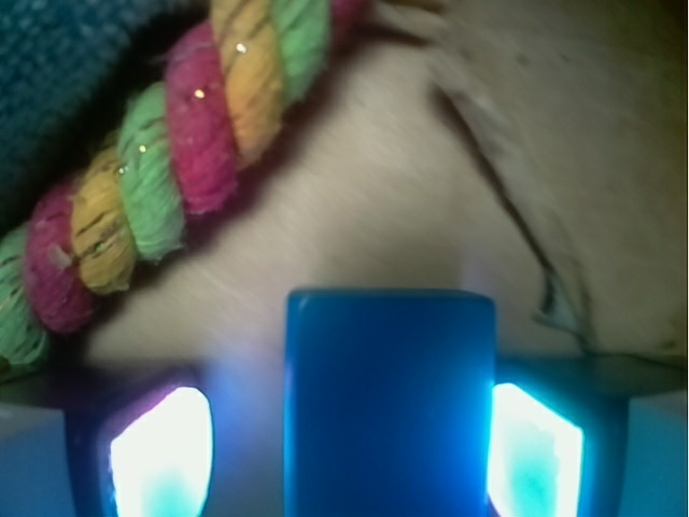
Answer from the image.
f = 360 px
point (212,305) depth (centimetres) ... 8.7
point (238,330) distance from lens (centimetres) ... 8.7
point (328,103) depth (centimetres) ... 8.6
